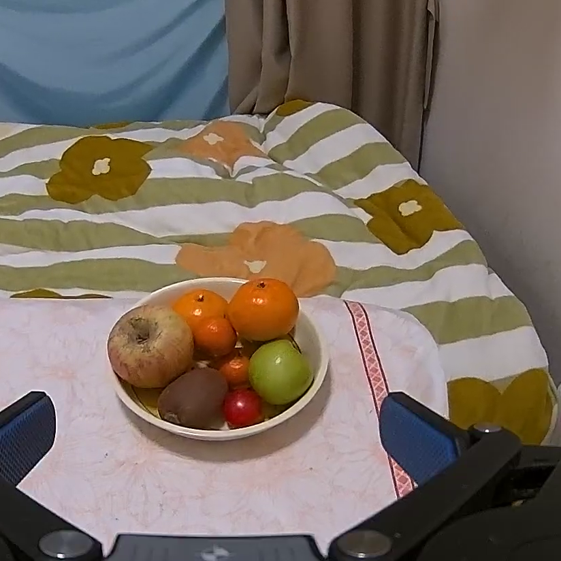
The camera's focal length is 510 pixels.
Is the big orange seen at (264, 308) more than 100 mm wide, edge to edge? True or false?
false
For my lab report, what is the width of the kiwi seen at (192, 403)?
50 mm
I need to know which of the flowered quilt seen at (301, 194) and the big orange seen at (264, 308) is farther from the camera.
the flowered quilt
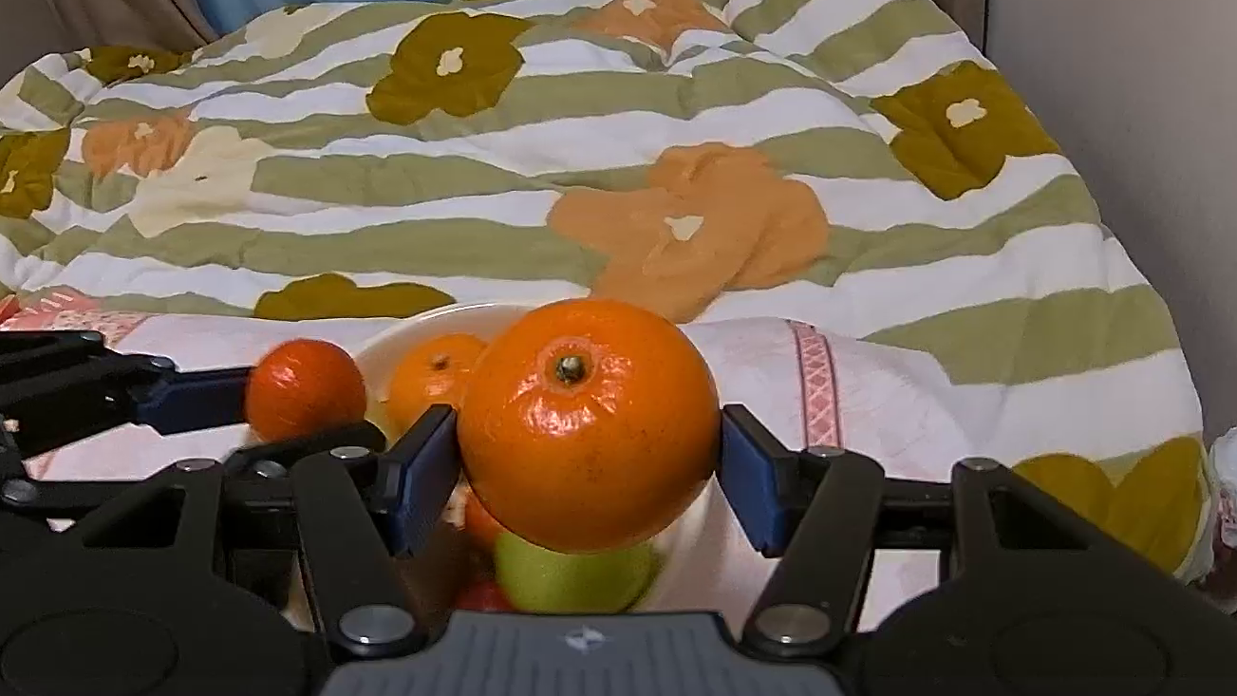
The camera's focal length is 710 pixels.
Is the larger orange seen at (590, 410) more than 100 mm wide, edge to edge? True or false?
false
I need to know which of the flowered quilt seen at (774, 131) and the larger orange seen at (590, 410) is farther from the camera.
the flowered quilt
